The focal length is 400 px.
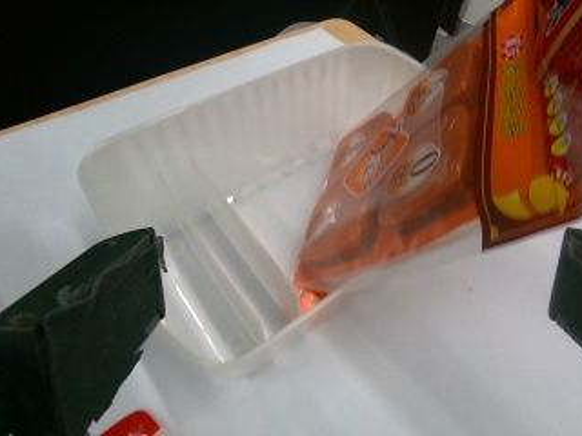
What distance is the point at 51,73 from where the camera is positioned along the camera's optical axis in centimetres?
108.9

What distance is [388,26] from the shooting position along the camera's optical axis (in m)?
1.31

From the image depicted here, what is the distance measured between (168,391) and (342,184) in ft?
0.56

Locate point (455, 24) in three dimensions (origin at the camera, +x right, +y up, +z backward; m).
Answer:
(0.713, 0.840, -1.652)

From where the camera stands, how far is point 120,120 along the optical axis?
0.40m

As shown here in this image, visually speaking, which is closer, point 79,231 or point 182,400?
point 182,400

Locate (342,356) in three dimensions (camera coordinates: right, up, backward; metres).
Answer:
(0.033, -0.088, -0.247)

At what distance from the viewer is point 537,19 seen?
19.0 cm

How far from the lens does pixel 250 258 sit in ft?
0.96

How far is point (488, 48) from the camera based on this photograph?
211 millimetres

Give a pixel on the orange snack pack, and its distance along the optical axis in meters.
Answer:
(446, 171), 0.177 meters

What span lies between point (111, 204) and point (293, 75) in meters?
0.15

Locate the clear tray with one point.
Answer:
(200, 182)

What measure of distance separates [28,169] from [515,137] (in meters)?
0.38

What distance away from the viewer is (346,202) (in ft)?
0.82

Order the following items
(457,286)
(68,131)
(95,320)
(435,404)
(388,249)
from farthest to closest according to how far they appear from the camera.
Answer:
(68,131)
(457,286)
(435,404)
(388,249)
(95,320)

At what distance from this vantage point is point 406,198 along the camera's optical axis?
7.62 inches

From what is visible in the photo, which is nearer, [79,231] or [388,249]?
[388,249]

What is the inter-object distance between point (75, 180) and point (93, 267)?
316mm
